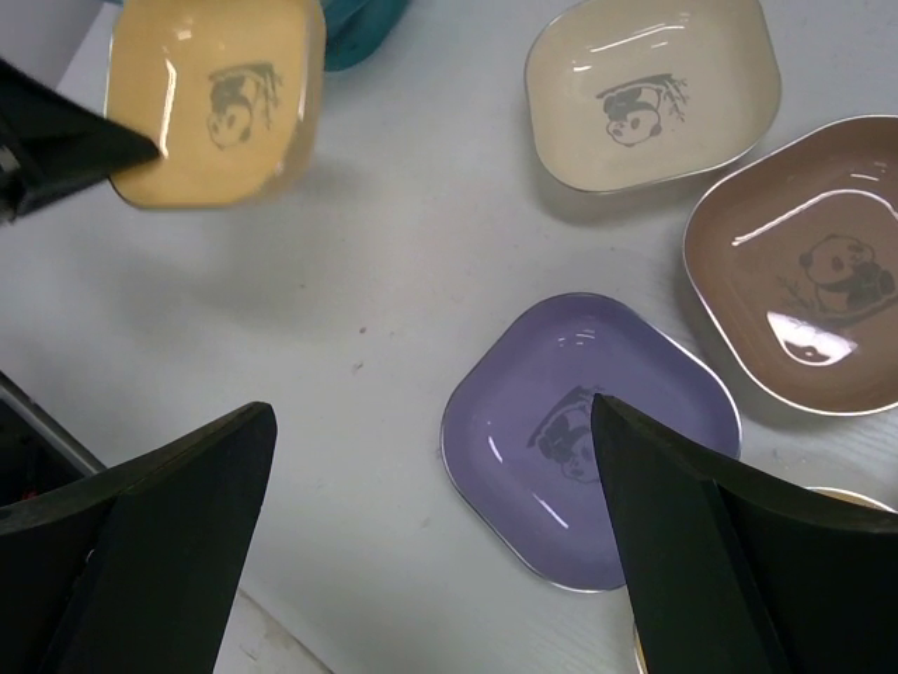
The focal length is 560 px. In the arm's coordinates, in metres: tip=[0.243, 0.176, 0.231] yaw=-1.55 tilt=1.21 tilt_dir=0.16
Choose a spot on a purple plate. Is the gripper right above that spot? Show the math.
Purple plate: at (519, 457)
Where the gripper would land: (566, 471)
Error right in the picture ≈ -0.028 m
Error up in the picture ≈ 0.011 m
Picture right, in the arm's axes = (cos(yaw), sin(yaw)) = (cos(-1.55), sin(-1.55)) = (0.021, -1.000)
Picture up, in the arm's axes = (-sin(yaw), cos(yaw)) = (1.000, 0.021)
Move = error right × picture right + error up × picture up = -0.028 × (0.021, -1.000) + 0.011 × (1.000, 0.021) = (0.010, 0.028) m
Target = tip + move = (0.243, 0.176) + (0.010, 0.028) = (0.253, 0.204) m
Length of the move = √(0.010² + 0.028²) = 0.030 m
Lined up (within 0.02 m)? 0.030 ≥ 0.02, so no
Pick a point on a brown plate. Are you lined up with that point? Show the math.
Brown plate: at (790, 246)
Where the gripper would land: (566, 471)
Error right in the picture ≈ 0.139 m
Error up in the picture ≈ 0.118 m
Picture right, in the arm's axes = (cos(yaw), sin(yaw)) = (cos(-1.55), sin(-1.55)) = (0.021, -1.000)
Picture up, in the arm's axes = (-sin(yaw), cos(yaw)) = (1.000, 0.021)
Move = error right × picture right + error up × picture up = 0.139 × (0.021, -1.000) + 0.118 × (1.000, 0.021) = (0.121, -0.137) m
Target = tip + move = (0.243, 0.176) + (0.121, -0.137) = (0.364, 0.039) m
Length of the move = √(0.121² + (-0.137)²) = 0.183 m
Lined up (within 0.02 m)? 0.183 ≥ 0.02, so no
